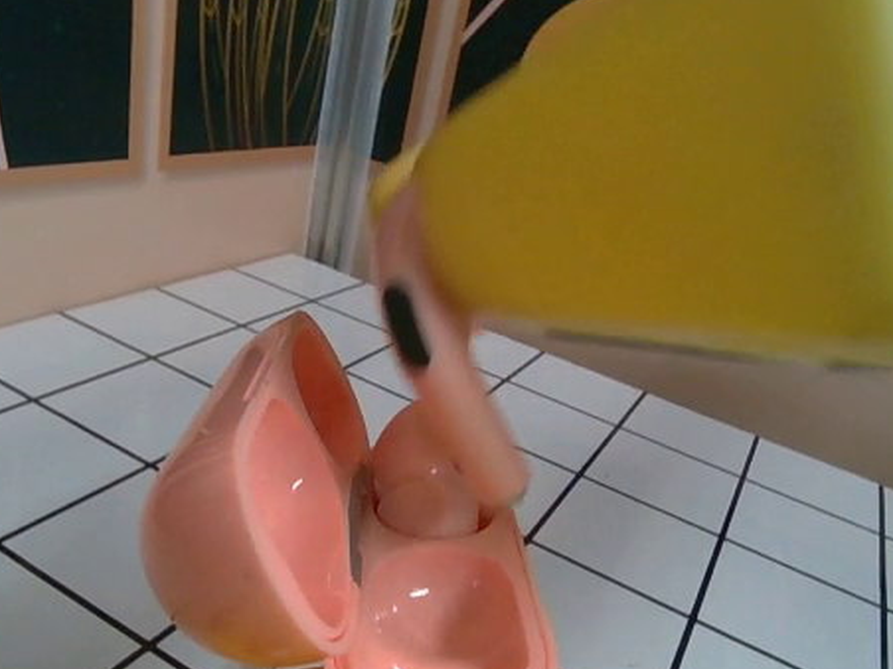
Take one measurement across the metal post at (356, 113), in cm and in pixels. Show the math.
True size ≈ 5.8 cm
Endpoints: (320, 109), (377, 116)
Apparent size = √((377 - 320)² + (116 - 109)²) = 57 px
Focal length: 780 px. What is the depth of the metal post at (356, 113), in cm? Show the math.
Distance = focal length · true size / apparent size = 780 · 5.8 / 57 = 79.4 cm
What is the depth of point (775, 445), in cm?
65.5
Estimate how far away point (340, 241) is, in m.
0.86
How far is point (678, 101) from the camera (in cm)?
5.4
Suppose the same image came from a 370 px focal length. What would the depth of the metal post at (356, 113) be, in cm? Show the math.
Distance = focal length · true size / apparent size = 370 · 5.8 / 57 = 37.6 cm
